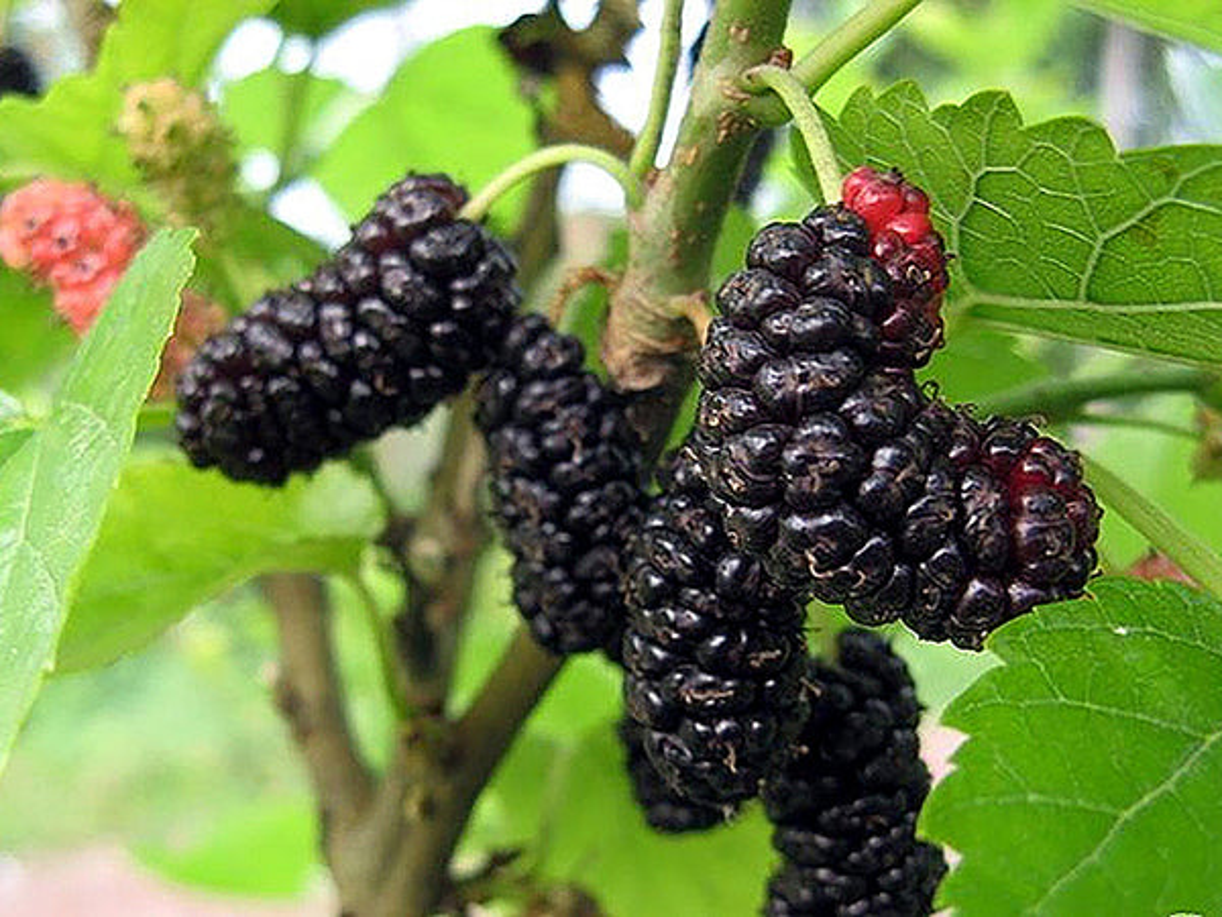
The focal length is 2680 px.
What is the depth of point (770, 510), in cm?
18.1
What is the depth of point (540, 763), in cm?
30.2
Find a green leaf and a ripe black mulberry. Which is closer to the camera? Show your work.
Green leaf: at (204, 547), depth: about 23.9 cm
Ripe black mulberry: at (876, 447), depth: about 17.9 cm
Compare the depths: 17.9 < 23.9
Closer to the camera: ripe black mulberry
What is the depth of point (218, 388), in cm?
21.5
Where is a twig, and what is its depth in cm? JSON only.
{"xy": [440, 567], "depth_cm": 26.9}
